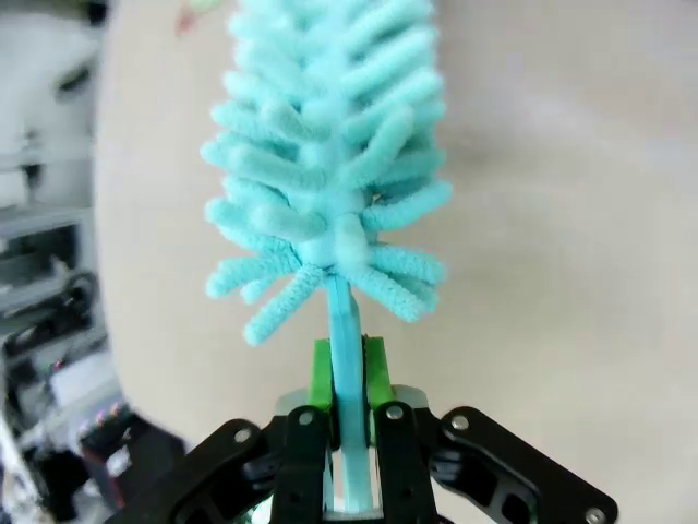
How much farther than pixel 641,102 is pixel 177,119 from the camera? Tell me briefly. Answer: Relative to the camera, pixel 177,119 is deeper than pixel 641,102 by 109 mm.
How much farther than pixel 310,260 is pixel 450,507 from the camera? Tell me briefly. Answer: Relative to the camera, pixel 450,507 is deeper than pixel 310,260 by 156 mm.
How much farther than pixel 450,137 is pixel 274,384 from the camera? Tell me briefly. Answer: Relative to the camera, pixel 274,384 is deeper than pixel 450,137 by 87 mm.
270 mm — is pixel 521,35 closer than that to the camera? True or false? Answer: True.
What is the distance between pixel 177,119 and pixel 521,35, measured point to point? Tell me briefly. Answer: A straight line from pixel 177,119 to pixel 521,35 would be 247 mm long.
